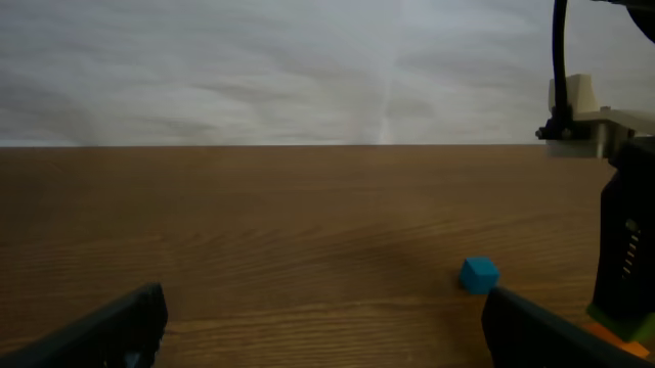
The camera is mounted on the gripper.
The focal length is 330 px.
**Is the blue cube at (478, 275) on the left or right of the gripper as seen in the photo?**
Right

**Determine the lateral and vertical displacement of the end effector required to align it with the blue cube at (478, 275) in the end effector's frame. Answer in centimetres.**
Right 14.6cm, down 15.4cm

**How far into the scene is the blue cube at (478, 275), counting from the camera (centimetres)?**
33.0cm

